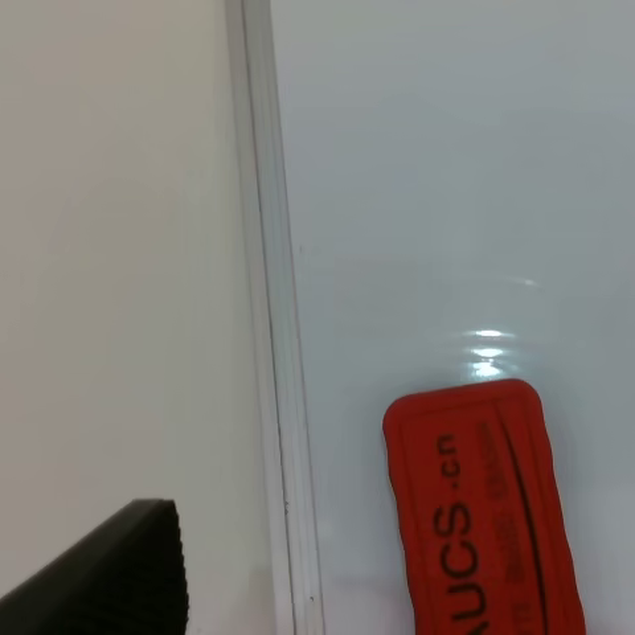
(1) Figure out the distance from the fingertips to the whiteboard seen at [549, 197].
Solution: about 7.9 inches
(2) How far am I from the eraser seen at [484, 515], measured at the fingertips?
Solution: about 5.8 inches
